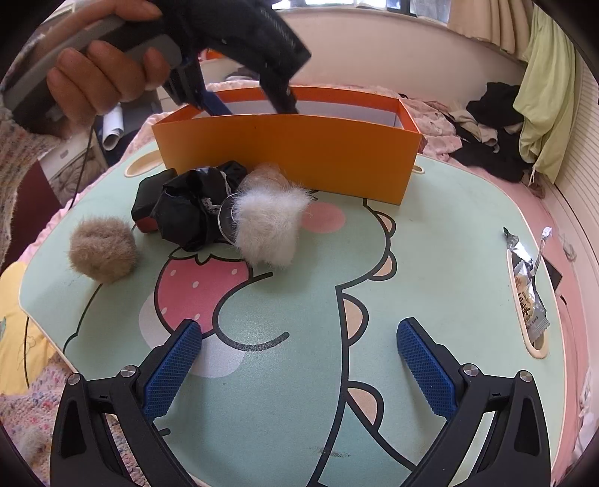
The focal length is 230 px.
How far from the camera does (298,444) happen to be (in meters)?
0.078

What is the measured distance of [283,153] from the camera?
17.0 cm

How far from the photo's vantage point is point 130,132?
3.692ft

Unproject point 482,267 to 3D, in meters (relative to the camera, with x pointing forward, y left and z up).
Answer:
(0.137, -0.141, -0.010)

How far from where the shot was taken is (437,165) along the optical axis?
0.238m

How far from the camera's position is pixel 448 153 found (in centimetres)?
63.3

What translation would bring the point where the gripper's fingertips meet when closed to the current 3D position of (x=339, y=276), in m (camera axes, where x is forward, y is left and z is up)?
(0.008, -0.023, 0.024)

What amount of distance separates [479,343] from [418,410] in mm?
58

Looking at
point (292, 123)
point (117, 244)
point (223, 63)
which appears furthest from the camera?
point (223, 63)

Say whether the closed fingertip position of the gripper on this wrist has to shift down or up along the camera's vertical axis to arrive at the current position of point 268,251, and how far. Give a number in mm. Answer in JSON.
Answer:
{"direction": "up", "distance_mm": 38}

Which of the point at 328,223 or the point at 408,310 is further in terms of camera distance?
the point at 328,223

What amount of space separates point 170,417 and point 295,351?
7.6 cm

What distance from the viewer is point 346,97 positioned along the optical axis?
0.221 metres

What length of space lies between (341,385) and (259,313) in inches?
2.26

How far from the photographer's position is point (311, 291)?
131mm

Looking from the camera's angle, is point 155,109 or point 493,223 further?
point 155,109

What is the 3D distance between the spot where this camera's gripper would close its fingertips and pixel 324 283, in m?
0.025

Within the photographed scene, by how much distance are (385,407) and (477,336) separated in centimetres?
7.4

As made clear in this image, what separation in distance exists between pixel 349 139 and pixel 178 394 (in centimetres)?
19.2

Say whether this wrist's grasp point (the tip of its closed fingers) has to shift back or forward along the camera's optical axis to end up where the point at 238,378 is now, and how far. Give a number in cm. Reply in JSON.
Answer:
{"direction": "back", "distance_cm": 3.1}

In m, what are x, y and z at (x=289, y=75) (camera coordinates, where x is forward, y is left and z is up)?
(0.119, 0.006, 0.119)

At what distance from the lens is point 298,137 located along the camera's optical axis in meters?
0.156

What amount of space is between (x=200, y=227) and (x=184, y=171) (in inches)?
4.39

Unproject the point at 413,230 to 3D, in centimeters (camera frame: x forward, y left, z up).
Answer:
(16.2, -8.8, 1.9)

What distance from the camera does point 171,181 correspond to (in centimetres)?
12.8

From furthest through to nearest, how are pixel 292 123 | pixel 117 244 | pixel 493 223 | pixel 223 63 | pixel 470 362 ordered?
1. pixel 223 63
2. pixel 493 223
3. pixel 292 123
4. pixel 117 244
5. pixel 470 362

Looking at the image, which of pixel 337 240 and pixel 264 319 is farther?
pixel 337 240
